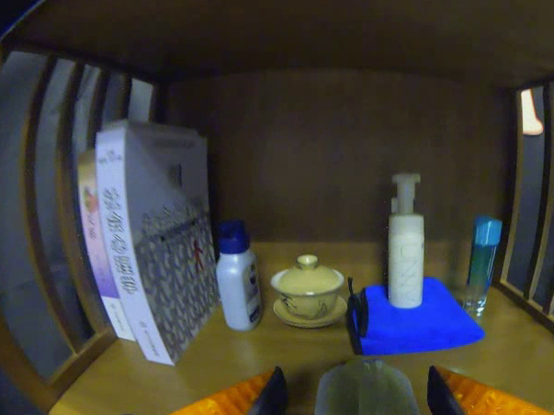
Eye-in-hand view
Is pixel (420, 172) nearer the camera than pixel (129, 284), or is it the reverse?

Pixel (129, 284)

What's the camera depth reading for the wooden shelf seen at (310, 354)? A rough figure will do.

0.26 m

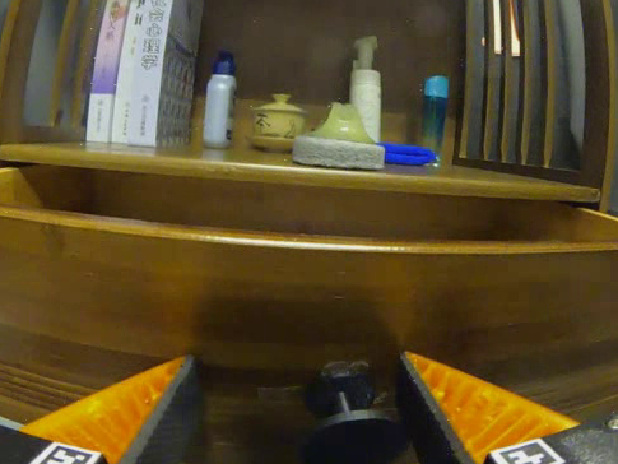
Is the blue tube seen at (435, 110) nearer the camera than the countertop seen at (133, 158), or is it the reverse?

The countertop

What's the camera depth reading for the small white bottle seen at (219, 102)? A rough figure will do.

0.47 m

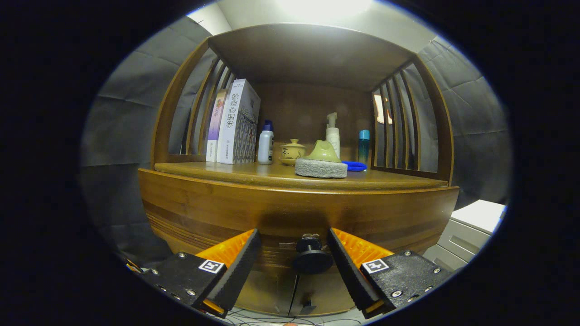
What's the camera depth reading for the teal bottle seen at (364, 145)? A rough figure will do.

0.41 m

